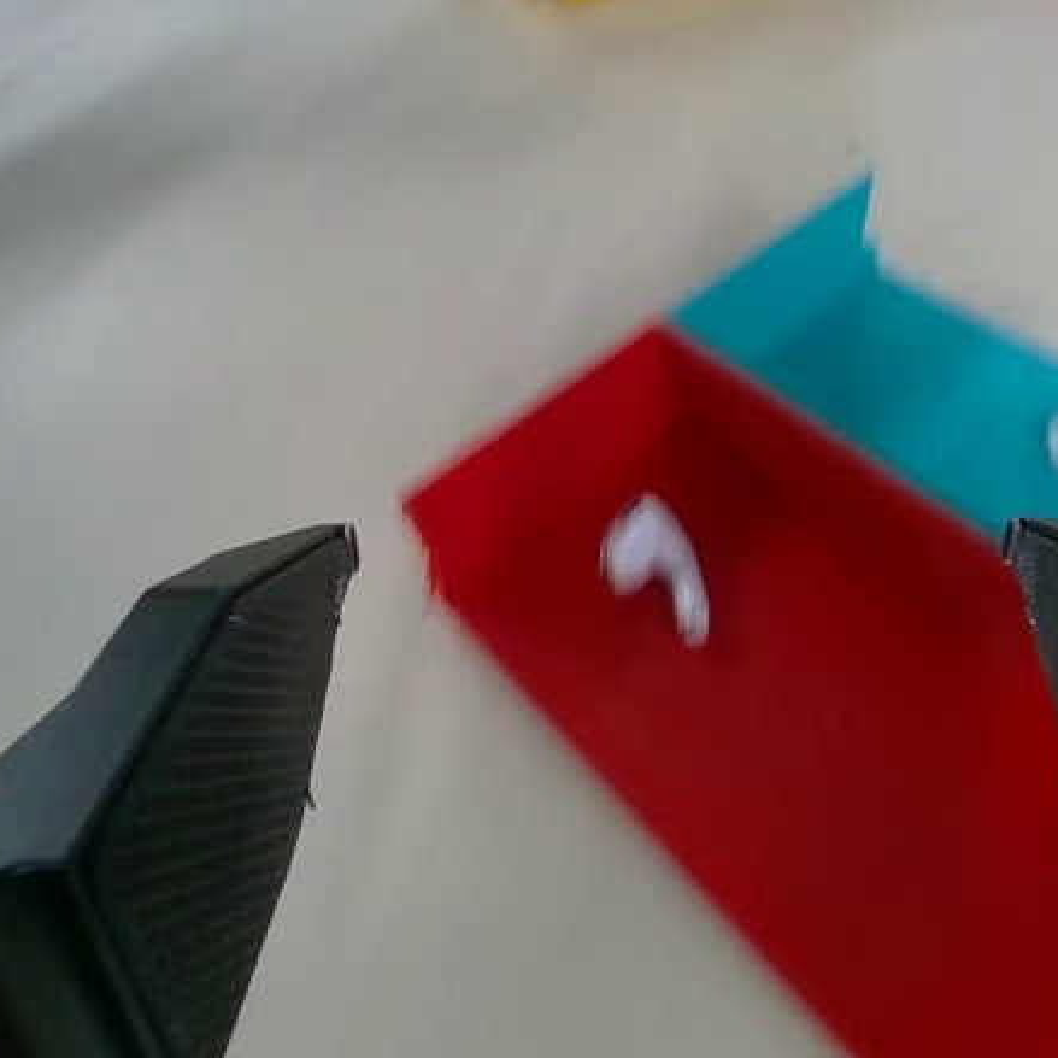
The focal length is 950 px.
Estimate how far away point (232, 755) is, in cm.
7.1
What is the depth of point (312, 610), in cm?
8.8
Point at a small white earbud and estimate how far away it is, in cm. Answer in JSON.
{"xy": [644, 550], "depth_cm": 20.4}
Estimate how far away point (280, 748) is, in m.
0.079
